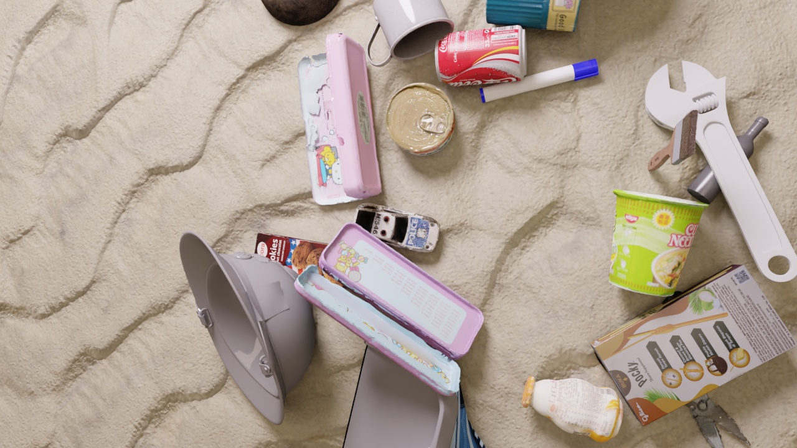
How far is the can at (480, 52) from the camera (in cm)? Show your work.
Opposite edges: (435, 61), (526, 52)
True span ≈ 11.1 cm
Span in pixels = √((526 - 435)² + (61 - 52)²) = 91 px
Focal length ≈ 570 px
Depth = focal length · true span / span in pixels = 570 · 11.1 / 91 = 69.5 cm
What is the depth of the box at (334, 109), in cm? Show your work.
Opposite edges: (328, 35), (349, 202)
True span ≈ 21.3 cm
Span in pixels = √((349 - 328)² + (202 - 35)²) = 168 px
Depth = focal length · true span / span in pixels = 570 · 21.3 / 168 = 72.3 cm
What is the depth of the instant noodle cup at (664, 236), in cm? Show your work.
Opposite edges: (661, 195), (645, 294)
True span ≈ 11.4 cm
Span in pixels = √((661 - 645)² + (294 - 195)²) = 100 px
Depth = focal length · true span / span in pixels = 570 · 11.4 / 100 = 65.0 cm
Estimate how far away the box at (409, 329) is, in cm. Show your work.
Opposite edges: (299, 274), (459, 386)
True span ≈ 22.7 cm
Span in pixels = √((459 - 299)² + (386 - 274)²) = 195 px
Depth = focal length · true span / span in pixels = 570 · 22.7 / 195 = 66.4 cm
